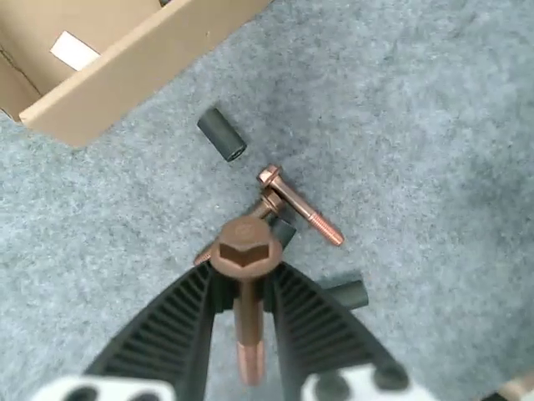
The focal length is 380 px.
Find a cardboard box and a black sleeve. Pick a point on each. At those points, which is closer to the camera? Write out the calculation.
Cardboard box: pixel (126, 70), depth ~ 21.8 cm
Black sleeve: pixel (221, 136), depth ~ 25.3 cm
Compare the depths: 21.8 < 25.3
Closer: cardboard box
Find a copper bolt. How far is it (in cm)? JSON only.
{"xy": [246, 255], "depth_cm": 12.3}
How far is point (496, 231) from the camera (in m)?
0.27
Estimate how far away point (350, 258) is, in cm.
26.8
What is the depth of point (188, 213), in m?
0.27
